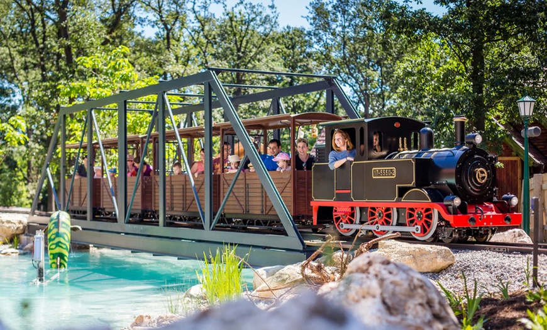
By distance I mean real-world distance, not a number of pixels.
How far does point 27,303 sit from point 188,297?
4408 mm

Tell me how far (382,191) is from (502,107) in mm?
8908

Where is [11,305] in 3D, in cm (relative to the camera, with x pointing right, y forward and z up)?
(-508, 1270, -271)

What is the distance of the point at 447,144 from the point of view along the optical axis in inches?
757

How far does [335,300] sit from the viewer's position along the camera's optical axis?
3.42m

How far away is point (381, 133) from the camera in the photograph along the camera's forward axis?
487 inches

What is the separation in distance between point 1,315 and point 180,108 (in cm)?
1072

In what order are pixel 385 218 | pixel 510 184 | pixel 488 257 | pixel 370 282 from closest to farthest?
1. pixel 370 282
2. pixel 488 257
3. pixel 385 218
4. pixel 510 184

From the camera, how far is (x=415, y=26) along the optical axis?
18.3 m

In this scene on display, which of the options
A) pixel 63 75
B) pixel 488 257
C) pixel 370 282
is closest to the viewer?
pixel 370 282

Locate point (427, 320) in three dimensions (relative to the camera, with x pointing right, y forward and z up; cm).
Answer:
(78, 332, -79)

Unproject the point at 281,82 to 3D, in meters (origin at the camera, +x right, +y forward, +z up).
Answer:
(0.48, 40.44, 5.06)

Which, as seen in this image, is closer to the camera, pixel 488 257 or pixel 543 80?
pixel 488 257

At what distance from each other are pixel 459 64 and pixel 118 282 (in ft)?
40.1

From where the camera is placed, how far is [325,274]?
7629mm

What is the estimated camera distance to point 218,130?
621 inches

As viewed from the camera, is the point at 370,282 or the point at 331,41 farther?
the point at 331,41

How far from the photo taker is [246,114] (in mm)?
37688

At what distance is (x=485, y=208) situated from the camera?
11.6 meters

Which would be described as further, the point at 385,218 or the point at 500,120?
the point at 500,120

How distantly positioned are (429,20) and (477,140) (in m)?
7.78

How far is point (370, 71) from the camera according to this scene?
36.5m

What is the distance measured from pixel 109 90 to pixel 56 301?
12.0 m
